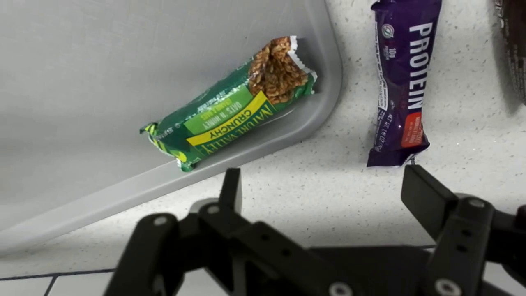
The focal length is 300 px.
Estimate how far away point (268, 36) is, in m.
0.20
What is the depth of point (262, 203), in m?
0.30
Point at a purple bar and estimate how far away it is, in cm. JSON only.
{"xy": [404, 82], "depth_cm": 20.1}
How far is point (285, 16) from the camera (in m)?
0.20
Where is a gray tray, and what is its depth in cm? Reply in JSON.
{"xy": [102, 61], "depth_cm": 20.4}
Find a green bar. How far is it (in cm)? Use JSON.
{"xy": [224, 115], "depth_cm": 20.8}
